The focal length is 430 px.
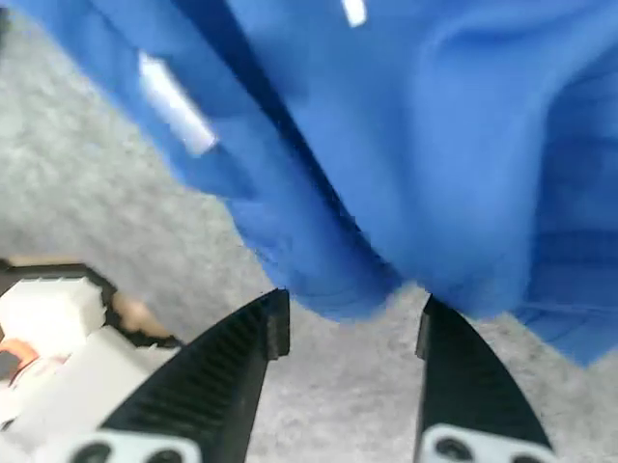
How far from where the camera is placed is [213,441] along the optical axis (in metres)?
0.078

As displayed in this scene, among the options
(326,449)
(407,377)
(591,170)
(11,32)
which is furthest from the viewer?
(326,449)

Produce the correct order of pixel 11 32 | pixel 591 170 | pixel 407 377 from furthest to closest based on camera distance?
pixel 407 377
pixel 11 32
pixel 591 170

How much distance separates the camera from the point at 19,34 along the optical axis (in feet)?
0.438

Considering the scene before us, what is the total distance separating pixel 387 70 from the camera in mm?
104

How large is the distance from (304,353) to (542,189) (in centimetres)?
12.0

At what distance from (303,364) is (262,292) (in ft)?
0.146

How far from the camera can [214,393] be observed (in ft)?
0.294

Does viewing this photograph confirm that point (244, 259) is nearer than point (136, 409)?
No

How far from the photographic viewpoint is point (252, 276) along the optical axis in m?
0.171

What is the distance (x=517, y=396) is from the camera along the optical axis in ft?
0.287

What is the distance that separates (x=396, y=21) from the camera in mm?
99

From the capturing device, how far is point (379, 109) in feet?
0.356

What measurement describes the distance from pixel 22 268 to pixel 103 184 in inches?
3.60

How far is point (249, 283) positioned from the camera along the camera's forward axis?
0.174m

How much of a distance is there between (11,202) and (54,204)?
2.4 centimetres

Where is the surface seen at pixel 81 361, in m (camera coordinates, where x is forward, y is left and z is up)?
(0.201, 0.109, -0.059)

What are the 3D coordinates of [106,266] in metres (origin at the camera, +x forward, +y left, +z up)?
(0.195, 0.095, -0.016)

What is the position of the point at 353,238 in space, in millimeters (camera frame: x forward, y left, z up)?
(133, -11, -2)

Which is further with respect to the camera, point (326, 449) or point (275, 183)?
point (326, 449)

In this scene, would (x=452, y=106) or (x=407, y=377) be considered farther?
(x=407, y=377)

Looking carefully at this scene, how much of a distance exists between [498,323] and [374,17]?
0.106 metres

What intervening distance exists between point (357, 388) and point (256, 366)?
0.333 ft
